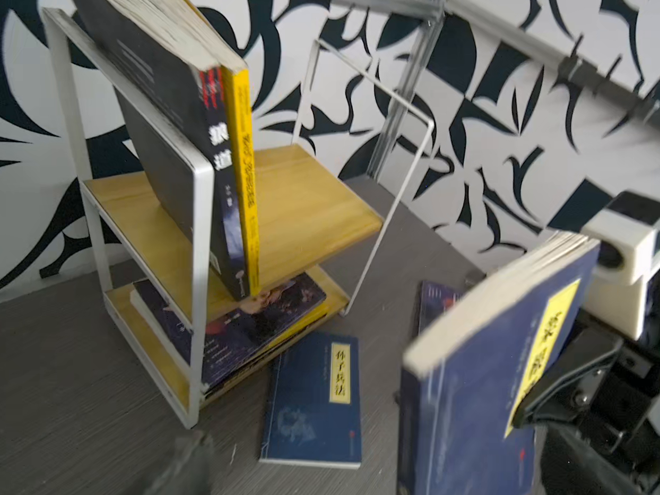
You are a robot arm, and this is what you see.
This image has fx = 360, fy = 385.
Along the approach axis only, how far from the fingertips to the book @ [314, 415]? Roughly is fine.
About 28 centimeters, forward only.
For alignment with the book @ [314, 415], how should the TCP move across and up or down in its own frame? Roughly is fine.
Go 8 centimeters left and 32 centimeters down.
